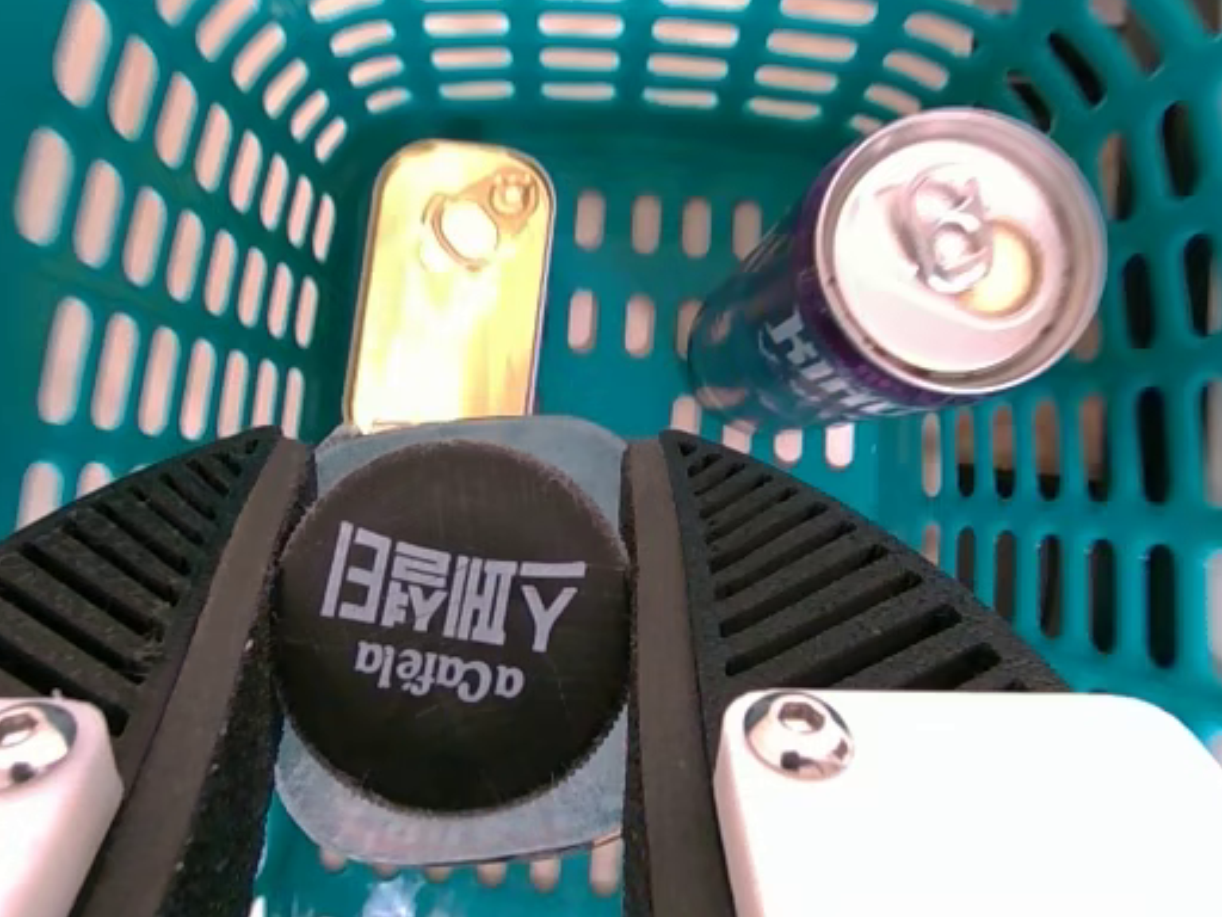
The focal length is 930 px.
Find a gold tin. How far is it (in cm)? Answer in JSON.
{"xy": [464, 218], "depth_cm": 28.7}
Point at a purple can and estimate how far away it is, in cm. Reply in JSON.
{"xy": [934, 273], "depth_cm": 17.6}
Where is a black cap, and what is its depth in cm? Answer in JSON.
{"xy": [452, 631], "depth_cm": 9.7}
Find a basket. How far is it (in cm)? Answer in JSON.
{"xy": [122, 53], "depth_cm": 20.3}
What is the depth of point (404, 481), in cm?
10.1
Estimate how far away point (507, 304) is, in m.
0.283
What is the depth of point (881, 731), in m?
0.068
